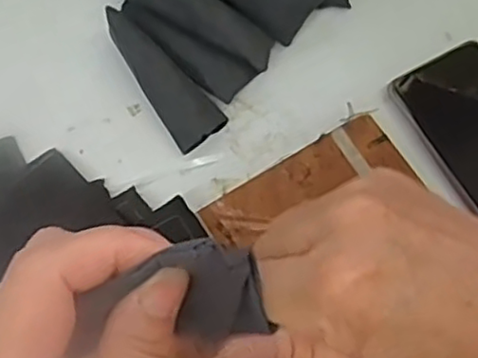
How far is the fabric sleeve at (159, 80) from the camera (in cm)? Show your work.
Endpoints: (107, 6), (207, 138)
Real span ≈ 10.9 cm
Span in the image = √((207 − 107)² + (138 − 6)²) = 166 px
Focal length ≈ 670 px
Distance from the camera = focal length × real span / span in the image = 670 × 10.9 / 166 = 44.0 cm
